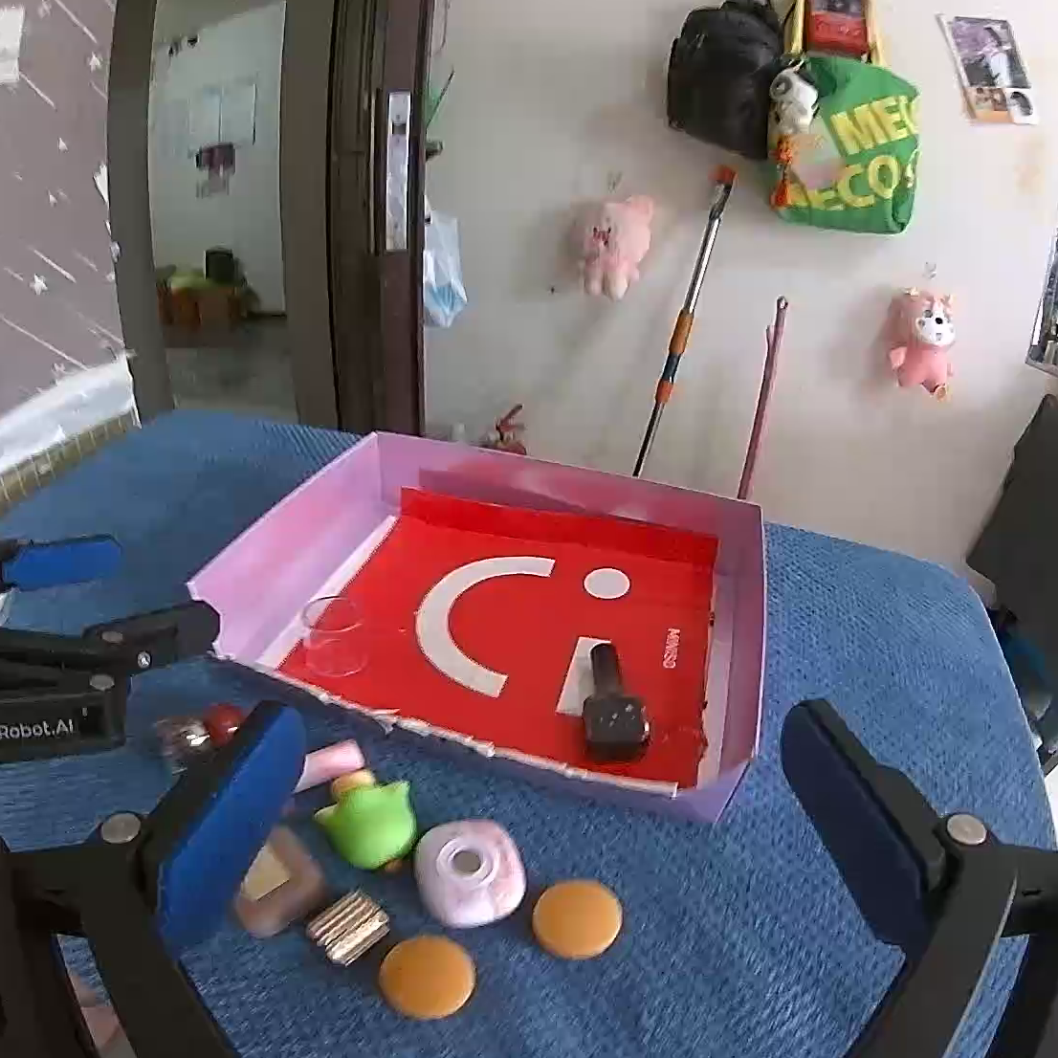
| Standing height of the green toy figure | 3.5 cm |
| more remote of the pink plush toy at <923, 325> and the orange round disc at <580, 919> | the pink plush toy |
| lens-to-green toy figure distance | 23.3 cm |
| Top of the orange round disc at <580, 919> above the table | 1.6 cm |
